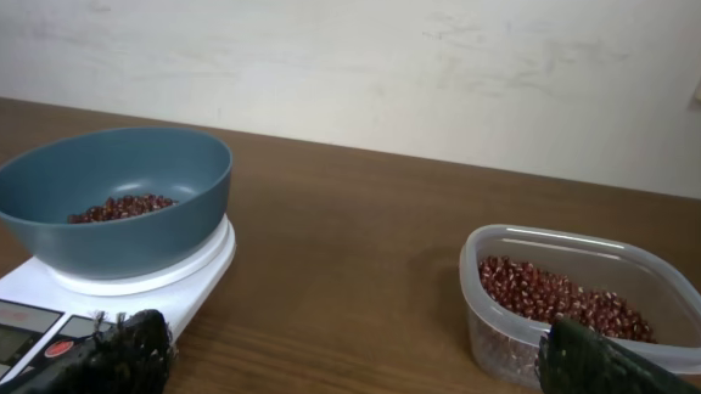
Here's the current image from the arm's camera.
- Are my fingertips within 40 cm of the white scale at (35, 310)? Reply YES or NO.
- YES.
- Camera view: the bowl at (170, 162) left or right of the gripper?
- Left.
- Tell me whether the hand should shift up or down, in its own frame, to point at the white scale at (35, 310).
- Down.
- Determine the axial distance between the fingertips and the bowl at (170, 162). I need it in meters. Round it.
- ~0.29 m.
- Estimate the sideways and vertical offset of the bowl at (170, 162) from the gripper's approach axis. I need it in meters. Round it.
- Left: 0.19 m and down: 0.06 m.
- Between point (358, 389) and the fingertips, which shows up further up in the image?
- The fingertips.
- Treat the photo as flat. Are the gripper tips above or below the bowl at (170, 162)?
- Below.
